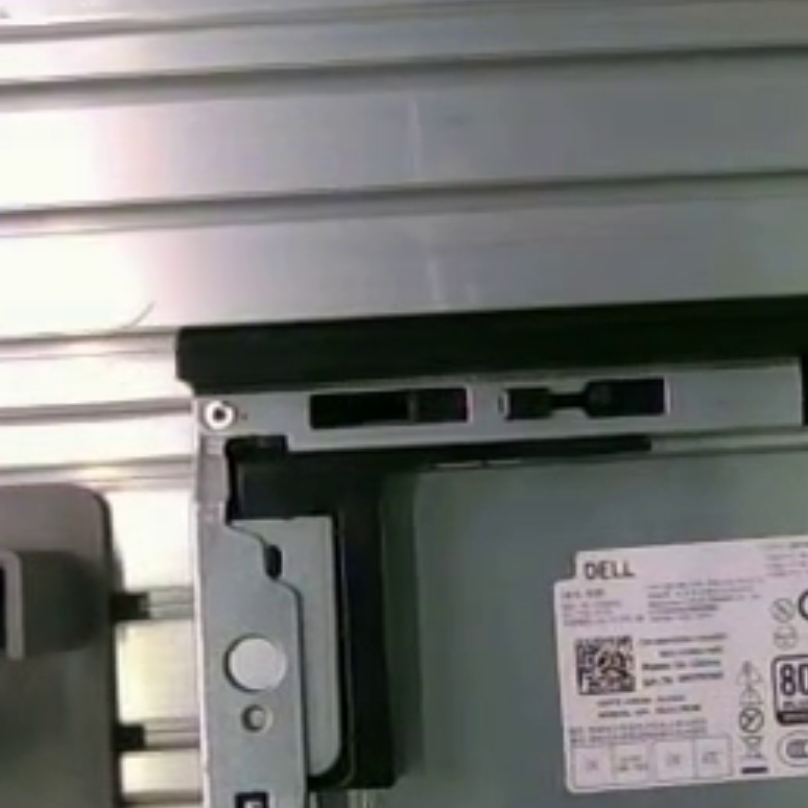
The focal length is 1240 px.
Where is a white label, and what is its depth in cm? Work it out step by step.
Pixel: (759, 656)
Opposite edges: (765, 541), (783, 775)
Apparent size = √((783 - 765)² + (775 - 541)²) = 235 px
Actual size ≈ 4.1 cm
Depth = focal length · actual size / apparent size = 1240 · 4.1 / 235 = 21.6 cm
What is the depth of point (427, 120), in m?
0.38
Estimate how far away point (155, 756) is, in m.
0.37
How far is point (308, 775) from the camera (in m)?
0.20
